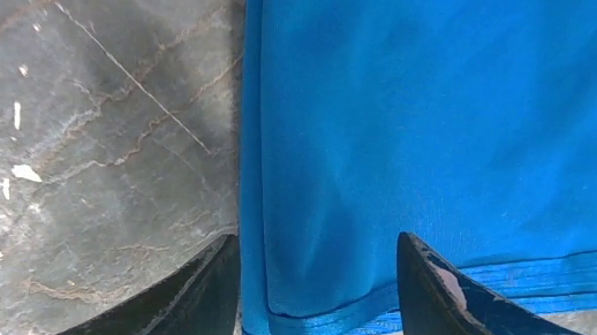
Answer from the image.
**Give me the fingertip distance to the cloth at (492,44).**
Distance from the claw tips to the cloth at (492,44) is estimated at 11.2 centimeters.

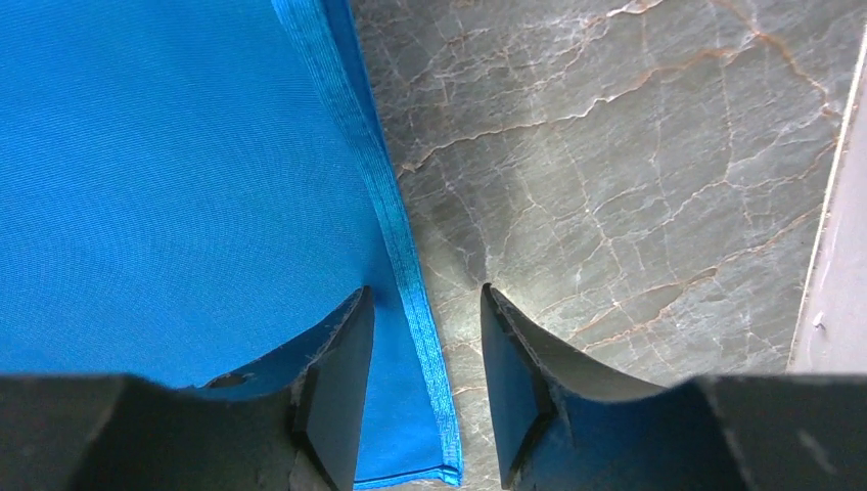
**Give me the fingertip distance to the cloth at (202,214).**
Distance from the claw tips to the cloth at (202,214) is estimated at 7.5 centimeters.

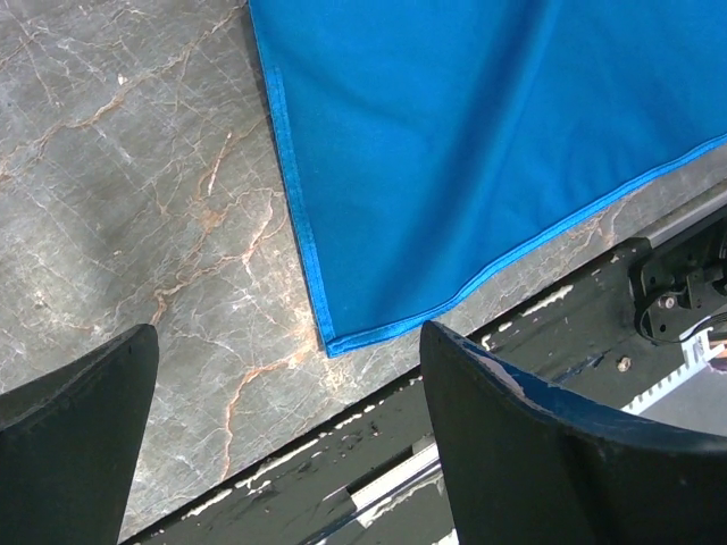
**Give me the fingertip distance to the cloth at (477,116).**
Distance from the claw tips to the cloth at (477,116) is estimated at 21.7 centimeters.

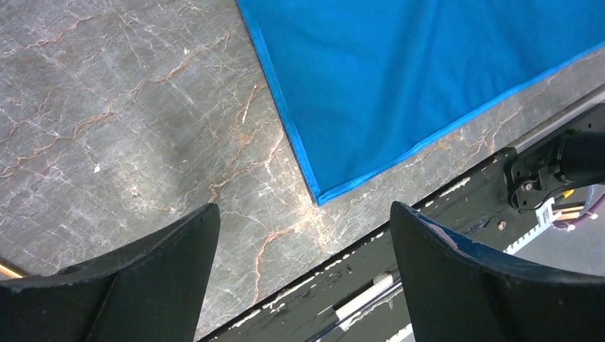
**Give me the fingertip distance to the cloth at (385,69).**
Distance from the claw tips to the cloth at (385,69) is estimated at 19.5 centimeters.

